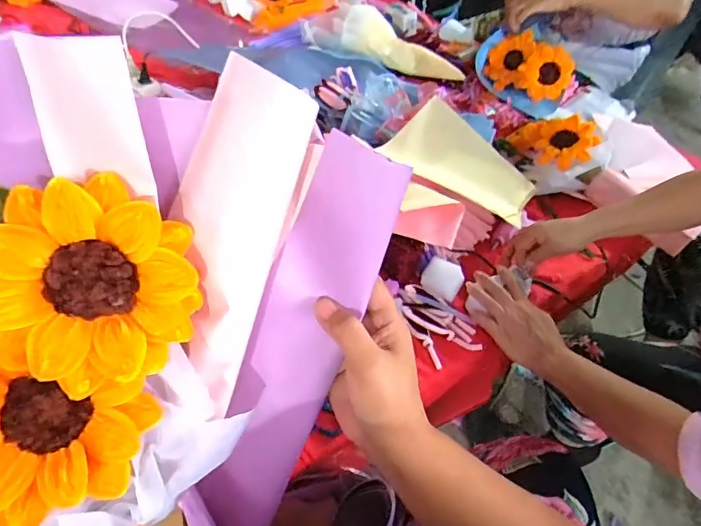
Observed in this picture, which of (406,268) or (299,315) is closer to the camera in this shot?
(299,315)

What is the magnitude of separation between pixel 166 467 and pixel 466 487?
20.6 cm

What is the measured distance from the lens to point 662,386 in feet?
2.39

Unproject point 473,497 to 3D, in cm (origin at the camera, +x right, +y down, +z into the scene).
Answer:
(8.8, 16.8, 33.7)

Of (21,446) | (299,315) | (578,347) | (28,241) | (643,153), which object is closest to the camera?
(28,241)

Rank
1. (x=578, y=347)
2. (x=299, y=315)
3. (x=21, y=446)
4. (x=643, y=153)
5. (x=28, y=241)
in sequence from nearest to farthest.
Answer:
(x=28, y=241), (x=21, y=446), (x=299, y=315), (x=578, y=347), (x=643, y=153)

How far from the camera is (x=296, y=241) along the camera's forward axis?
1.069 feet

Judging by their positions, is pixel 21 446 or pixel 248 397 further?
pixel 248 397

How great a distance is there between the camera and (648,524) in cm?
103.4

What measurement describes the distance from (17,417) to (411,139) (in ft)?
2.42

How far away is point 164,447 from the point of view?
0.995 feet

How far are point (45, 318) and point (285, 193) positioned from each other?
0.15m

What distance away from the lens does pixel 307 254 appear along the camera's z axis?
326 millimetres

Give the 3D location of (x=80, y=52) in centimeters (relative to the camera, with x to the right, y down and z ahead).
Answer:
(-13.5, -10.5, 23.6)

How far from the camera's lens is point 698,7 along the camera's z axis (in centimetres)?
218.9

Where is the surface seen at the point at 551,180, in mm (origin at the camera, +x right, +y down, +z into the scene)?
(371, -153, 872)

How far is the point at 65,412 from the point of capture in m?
0.27

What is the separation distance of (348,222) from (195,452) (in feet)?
0.58

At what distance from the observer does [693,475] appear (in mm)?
485

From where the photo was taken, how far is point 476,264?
0.76 meters

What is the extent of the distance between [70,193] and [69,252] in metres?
0.03

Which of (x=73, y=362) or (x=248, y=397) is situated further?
(x=248, y=397)

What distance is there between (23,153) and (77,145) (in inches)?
1.73
